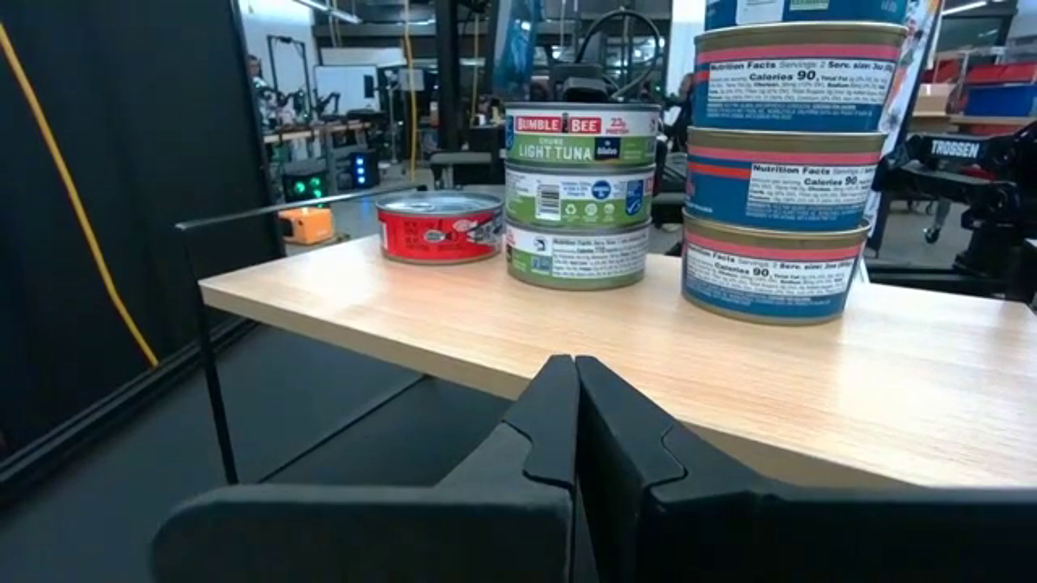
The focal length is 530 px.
depth reading for the red-labelled tin at (x=441, y=225) = 32.6 cm
width of the blue-labelled tin at (x=780, y=180) = 3.9 cm
the blue-labelled tin at (x=780, y=180)–the red-labelled tin at (x=441, y=225) distance = 19.1 cm
